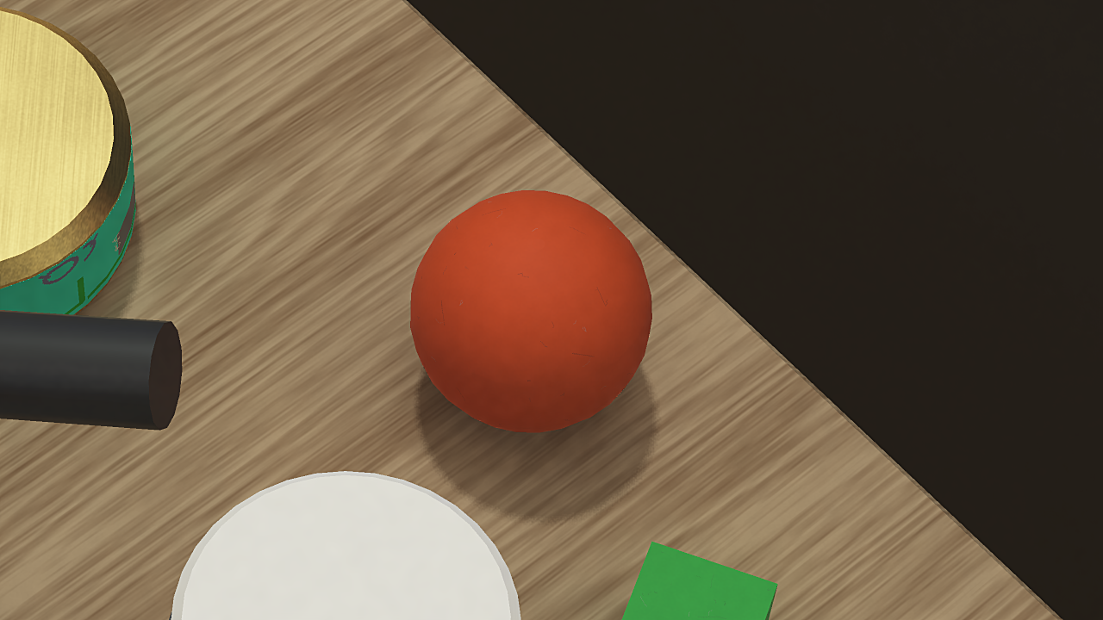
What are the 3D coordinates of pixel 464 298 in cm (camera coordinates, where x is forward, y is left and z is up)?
(76.1, 2.0, 0.3)

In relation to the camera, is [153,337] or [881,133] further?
[881,133]

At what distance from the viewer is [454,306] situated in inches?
30.04

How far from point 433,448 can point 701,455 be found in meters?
0.064

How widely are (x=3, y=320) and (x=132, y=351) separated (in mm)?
29

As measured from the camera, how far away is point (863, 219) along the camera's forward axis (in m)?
1.009

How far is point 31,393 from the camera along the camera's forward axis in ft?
2.177

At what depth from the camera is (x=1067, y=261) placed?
936 millimetres

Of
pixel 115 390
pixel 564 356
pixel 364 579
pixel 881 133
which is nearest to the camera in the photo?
pixel 364 579

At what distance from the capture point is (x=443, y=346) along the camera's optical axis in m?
0.767

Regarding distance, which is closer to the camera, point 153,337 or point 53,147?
point 153,337

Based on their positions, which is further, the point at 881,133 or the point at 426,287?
the point at 881,133

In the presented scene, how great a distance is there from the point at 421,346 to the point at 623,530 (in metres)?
0.065

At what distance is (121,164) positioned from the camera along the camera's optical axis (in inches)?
31.32

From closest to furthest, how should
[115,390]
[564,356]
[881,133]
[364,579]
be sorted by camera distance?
[364,579] < [115,390] < [564,356] < [881,133]

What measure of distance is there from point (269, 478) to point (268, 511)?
7.07 inches

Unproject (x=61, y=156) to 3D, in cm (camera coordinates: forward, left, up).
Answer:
(79.3, 11.6, 3.6)

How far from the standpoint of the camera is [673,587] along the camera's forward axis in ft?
2.450

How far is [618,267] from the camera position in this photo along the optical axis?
768mm

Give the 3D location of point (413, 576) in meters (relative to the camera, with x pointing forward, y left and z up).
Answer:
(0.605, 0.025, -0.048)

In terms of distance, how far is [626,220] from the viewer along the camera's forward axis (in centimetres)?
83.6
